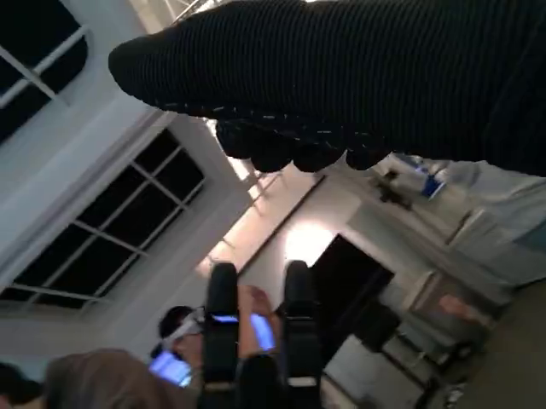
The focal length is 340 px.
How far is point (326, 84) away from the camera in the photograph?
0.062 m

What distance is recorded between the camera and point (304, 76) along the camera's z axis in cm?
6.3

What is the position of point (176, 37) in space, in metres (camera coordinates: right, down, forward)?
(-0.020, -0.034, 0.071)

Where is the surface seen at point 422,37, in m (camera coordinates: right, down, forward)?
(0.024, -0.026, 0.054)

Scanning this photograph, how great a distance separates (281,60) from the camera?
63mm

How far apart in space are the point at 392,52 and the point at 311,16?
0.017 m

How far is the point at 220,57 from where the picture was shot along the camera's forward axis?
0.219ft

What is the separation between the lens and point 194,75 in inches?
2.75

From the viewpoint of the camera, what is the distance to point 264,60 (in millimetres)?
64

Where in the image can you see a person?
[183,353]

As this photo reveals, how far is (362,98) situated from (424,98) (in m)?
0.010

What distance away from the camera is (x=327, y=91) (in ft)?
0.204

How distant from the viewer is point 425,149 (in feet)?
0.198

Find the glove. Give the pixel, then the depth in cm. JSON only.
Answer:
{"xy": [358, 77], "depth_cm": 5.9}
